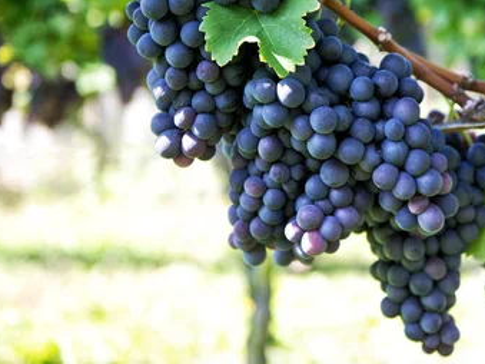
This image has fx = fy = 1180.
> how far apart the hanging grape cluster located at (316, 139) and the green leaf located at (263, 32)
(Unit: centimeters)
Straight line: 6.3cm.
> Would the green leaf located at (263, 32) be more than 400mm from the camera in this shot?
Yes.
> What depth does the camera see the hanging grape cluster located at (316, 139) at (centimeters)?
The camera is 62.9cm from the hanging grape cluster located at (316, 139).
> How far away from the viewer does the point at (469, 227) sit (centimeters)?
Looks like 72.0cm.
